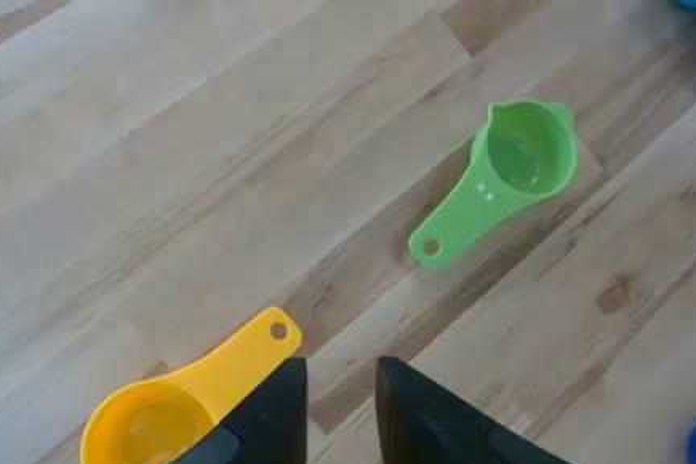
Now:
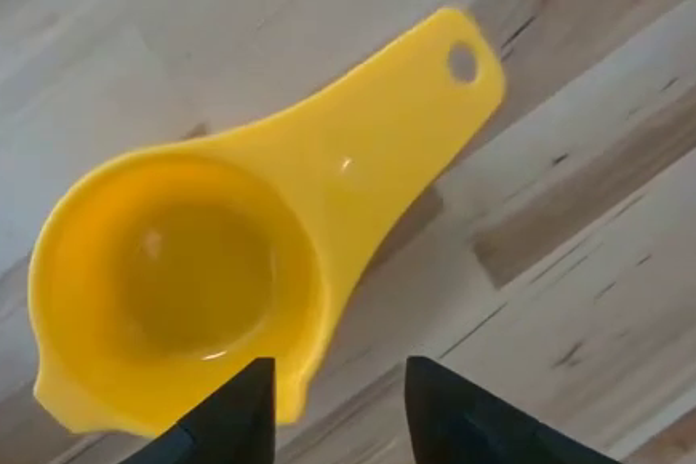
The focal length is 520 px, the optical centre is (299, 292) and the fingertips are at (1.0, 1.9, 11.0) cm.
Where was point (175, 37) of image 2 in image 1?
[148, 323]
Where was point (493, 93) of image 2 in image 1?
[295, 342]
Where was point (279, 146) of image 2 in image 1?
[195, 376]
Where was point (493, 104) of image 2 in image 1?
[295, 347]
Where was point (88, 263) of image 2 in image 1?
[108, 436]
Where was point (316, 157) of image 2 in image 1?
[211, 379]
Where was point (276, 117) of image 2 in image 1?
[192, 365]
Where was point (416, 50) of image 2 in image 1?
[257, 328]
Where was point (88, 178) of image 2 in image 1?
[110, 398]
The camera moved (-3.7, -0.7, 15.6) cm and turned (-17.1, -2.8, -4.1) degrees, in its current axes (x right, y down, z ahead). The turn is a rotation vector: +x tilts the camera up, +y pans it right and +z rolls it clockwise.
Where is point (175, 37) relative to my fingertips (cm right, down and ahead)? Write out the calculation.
Same point in image 1: (148, 323)
Lens distortion: small
Corrected for the turn = (148, 323) rotated by (17.1, 2.8, 4.1) degrees = (175, 156)
Disparity in y = 156 - 37 = 119 px
Pixels from centre = 156 - 292 = -136 px
Depth = (focal length × move down - pixels from centre × move ahead) / disparity = (520 × (-0.7) - (-136) × 15.6) / 119 = (-364 - (-2121.6)) / 119 = 1757.6 / 119 = 14.8 cm
Right of the camera = (x - centre x) × depth / focal length = (175 - 299) × 14.8 / 520 = -3.5 cm
Down from the camera = (y - centre y) × depth / focal length = (37 - 292) × 14.8 / 520 = -7.3 cm
From the fingertips = (right, down, depth) - fingertips = (-3.5, -7.3, 14.8) - (1.0, 1.9, 11.0) = (-4.5, -9.2, 3.8) cm
If I closed now, would that point be between the fingertips? no
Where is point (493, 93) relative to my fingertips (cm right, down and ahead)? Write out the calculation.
Same point in image 1: (295, 342)
Lens distortion: small
Corrected for the turn = (295, 342) rotated by (17.1, 2.8, 4.1) degrees = (323, 186)
Disparity in x = 323 - 493 = -170 px
Pixels from centre = 323 - 299 = 24 px
Depth = (focal length × move right - pixels from centre × move ahead) / disparity = (520 × (-3.7) - 24 × 15.6) / (-170) = (-1924 - 374.4) / (-170) = -2298.4 / (-170) = 13.5 cm
Right of the camera = (x - centre x) × depth / focal length = (493 - 299) × 13.5 / 520 = 5.0 cm
Down from the camera = (y - centre y) × depth / focal length = (93 - 292) × 13.5 / 520 = -5.2 cm
From the fingertips = (right, down, depth) - fingertips = (5.0, -5.2, 13.5) - (1.0, 1.9, 11.0) = (4.0, -7.1, 2.5) cm
If I closed now, would that point be between the fingertips? no
